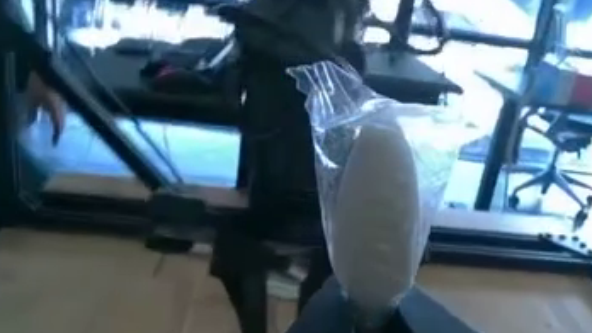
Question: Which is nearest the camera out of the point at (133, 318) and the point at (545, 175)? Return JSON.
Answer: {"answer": "point at (133, 318)"}

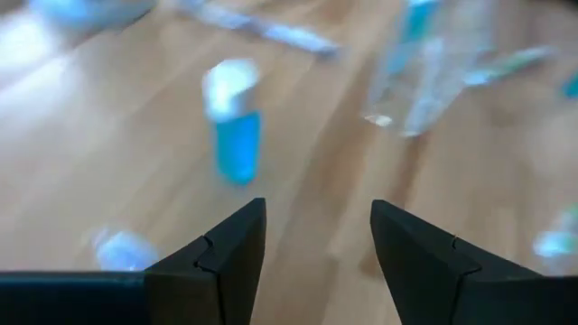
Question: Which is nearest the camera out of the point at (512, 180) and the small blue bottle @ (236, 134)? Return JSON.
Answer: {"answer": "small blue bottle @ (236, 134)"}

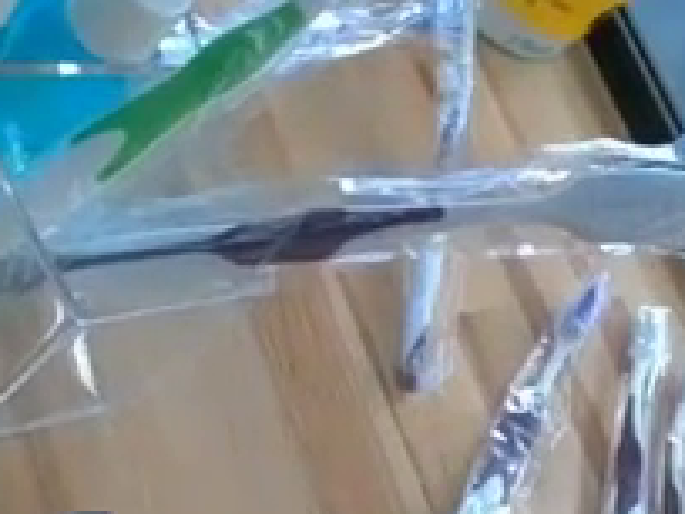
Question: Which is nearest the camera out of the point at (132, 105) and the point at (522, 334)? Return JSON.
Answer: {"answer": "point at (132, 105)"}

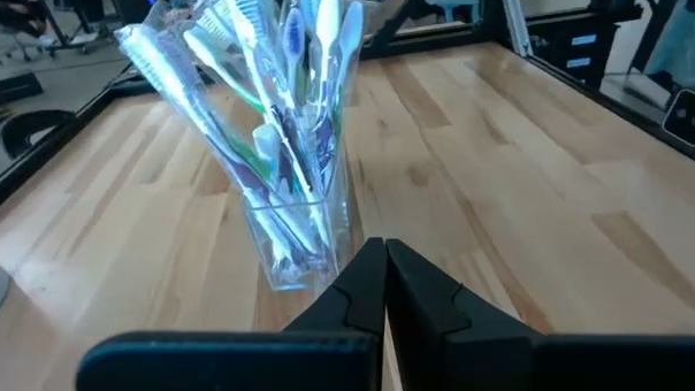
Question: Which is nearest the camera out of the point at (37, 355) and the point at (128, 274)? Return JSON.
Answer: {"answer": "point at (37, 355)"}

